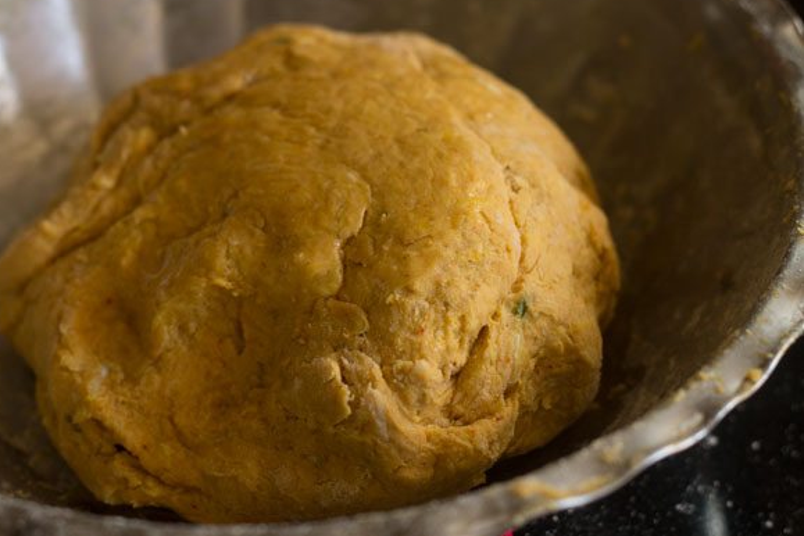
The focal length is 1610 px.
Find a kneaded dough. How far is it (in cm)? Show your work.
Location: (311, 283)
Edges: (11, 338), (603, 225)
Span in pixels = sqrt((603 - 11)^2 + (338 - 225)^2) = 603 px
Real span ≈ 14.5 cm
Distance = focal length * real span / span in pixels = 1610 * 14.5 / 603 = 38.7 cm
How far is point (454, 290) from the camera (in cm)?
37.3
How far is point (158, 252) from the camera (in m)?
0.400
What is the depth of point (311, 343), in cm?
37.3
